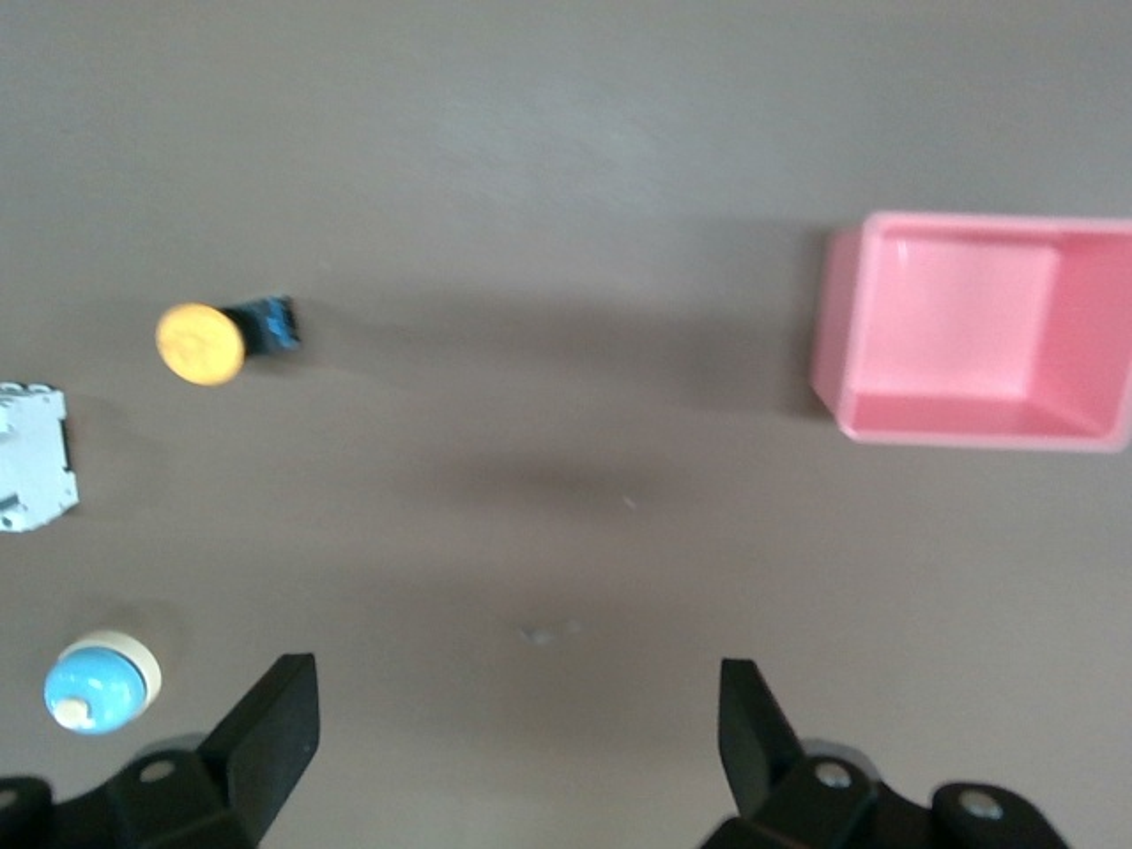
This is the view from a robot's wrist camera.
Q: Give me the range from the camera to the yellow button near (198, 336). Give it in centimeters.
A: 32.5 cm
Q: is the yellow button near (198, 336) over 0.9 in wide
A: yes
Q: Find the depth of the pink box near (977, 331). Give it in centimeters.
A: 40.0 cm
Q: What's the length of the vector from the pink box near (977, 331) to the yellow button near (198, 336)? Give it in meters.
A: 0.424 m
